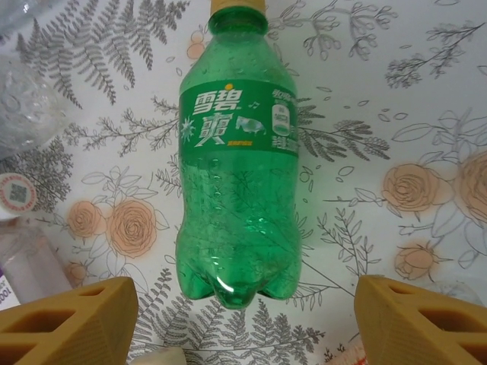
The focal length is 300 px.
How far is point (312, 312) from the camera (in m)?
0.169
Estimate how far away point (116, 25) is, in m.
0.224
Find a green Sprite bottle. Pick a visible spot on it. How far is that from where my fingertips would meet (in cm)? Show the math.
Where the fingertips would meet: pixel (246, 291), depth ≈ 9.4 cm
Green Sprite bottle: pixel (237, 182), depth ≈ 12.9 cm
Forward = object depth − fingertip depth = 12.9 − 9.4 = 3.5 cm
Right of the fingertips ≈ -0.3 cm
Down from the fingertips ≈ -3.4 cm
Distance = √(forward² + right² + down²) = √(3.5² + (-0.3)² + (-3.4)²) = 4.9 cm
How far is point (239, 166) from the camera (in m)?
0.127
